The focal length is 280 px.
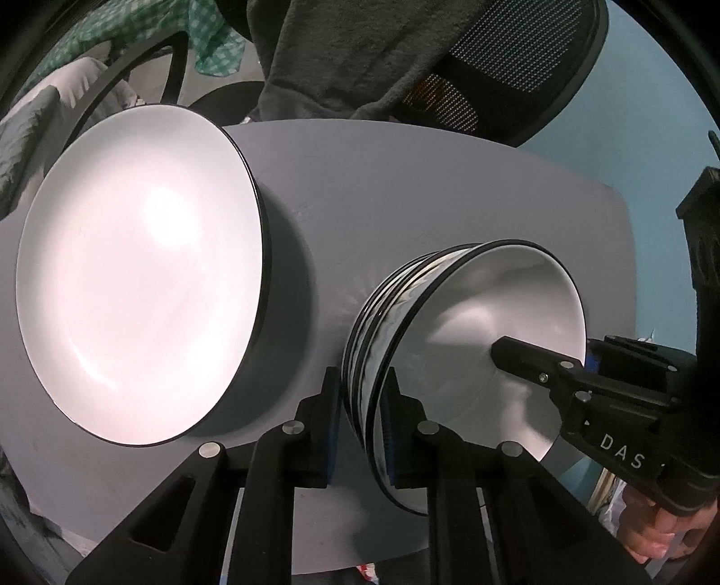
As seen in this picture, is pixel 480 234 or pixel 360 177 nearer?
pixel 360 177

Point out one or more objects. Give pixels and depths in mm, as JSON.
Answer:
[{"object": "table", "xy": [405, 194], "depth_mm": 164}, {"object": "bowls", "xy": [455, 356], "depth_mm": 139}]

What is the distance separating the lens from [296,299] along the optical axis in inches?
6.01

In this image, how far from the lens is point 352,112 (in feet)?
1.010

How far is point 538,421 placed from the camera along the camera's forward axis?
0.107 meters

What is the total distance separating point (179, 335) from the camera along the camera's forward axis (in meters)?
0.125

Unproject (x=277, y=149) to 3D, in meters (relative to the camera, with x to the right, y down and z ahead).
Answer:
(-0.049, -0.094, 0.144)

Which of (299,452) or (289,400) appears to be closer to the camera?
(299,452)

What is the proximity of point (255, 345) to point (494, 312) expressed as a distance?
13.2cm

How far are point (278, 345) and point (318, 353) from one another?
23 millimetres

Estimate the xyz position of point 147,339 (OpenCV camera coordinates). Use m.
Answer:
(-0.118, 0.020, 0.121)

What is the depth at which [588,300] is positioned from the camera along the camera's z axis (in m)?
0.219

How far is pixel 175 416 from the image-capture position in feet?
0.338

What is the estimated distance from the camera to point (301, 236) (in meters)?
0.151

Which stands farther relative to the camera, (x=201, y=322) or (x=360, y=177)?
(x=360, y=177)

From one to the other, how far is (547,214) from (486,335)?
6.07 inches

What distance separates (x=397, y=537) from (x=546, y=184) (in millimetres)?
354

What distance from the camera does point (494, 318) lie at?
13.3 centimetres
